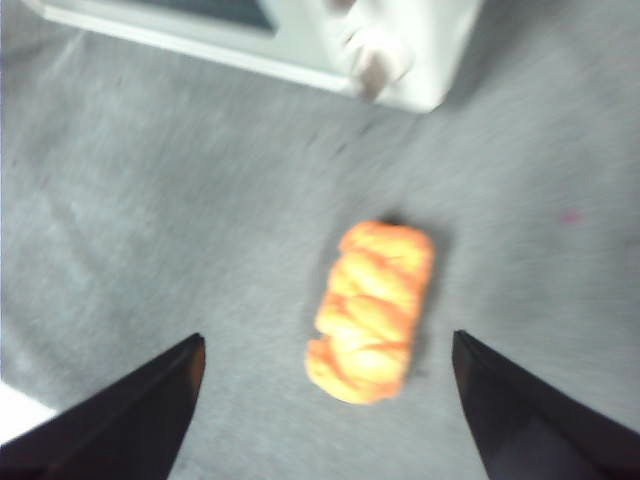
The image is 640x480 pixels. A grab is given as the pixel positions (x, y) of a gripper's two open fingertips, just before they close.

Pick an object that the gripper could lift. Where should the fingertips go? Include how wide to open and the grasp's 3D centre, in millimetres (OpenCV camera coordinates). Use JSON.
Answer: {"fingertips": [[317, 294], [435, 324]], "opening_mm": 78, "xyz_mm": [30, 45, 288]}

